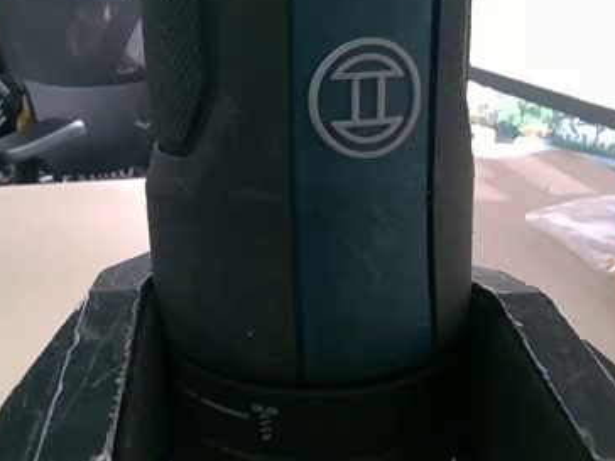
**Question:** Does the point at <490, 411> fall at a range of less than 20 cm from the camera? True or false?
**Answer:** true

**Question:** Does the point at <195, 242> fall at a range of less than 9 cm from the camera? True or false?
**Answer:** true

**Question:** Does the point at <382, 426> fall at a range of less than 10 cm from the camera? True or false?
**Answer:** true

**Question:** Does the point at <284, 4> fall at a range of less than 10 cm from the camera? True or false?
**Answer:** true

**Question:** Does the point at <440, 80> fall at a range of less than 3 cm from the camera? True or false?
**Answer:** false

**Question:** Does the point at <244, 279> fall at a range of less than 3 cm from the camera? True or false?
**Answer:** false

